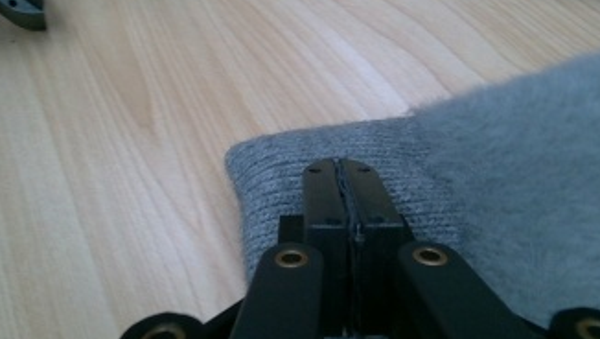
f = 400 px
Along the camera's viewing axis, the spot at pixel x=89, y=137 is 16.4 centimeters out.
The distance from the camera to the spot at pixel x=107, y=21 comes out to 19.3 centimeters.
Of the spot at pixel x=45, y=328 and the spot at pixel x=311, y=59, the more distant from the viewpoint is the spot at pixel x=311, y=59.
